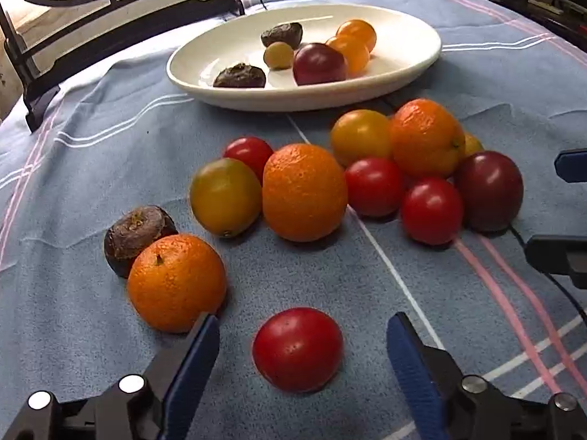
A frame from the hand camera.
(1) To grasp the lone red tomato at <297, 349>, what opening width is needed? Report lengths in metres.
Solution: 0.031
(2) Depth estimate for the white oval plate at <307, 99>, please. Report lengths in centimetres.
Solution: 20.2
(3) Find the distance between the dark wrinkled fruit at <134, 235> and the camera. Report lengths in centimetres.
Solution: 15.1
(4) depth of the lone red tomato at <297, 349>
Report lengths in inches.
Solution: 4.1
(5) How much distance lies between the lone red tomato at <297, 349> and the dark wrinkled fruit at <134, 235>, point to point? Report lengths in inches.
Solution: 4.0
